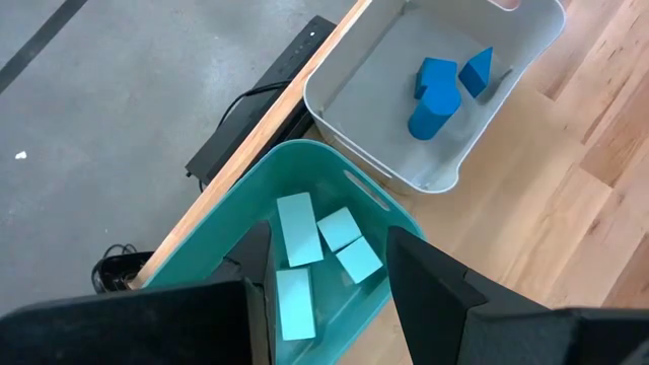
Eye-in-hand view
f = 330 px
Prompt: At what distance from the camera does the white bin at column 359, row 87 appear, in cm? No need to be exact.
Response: Around 33 centimetres

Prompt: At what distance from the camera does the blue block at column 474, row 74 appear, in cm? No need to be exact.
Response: Around 31 centimetres

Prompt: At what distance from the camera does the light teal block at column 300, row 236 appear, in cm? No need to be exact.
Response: Around 28 centimetres

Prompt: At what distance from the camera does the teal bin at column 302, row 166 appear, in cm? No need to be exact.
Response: Around 28 centimetres

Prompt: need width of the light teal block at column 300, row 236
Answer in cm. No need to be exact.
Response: Around 3 centimetres

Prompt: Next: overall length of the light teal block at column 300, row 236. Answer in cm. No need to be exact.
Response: Around 6 centimetres

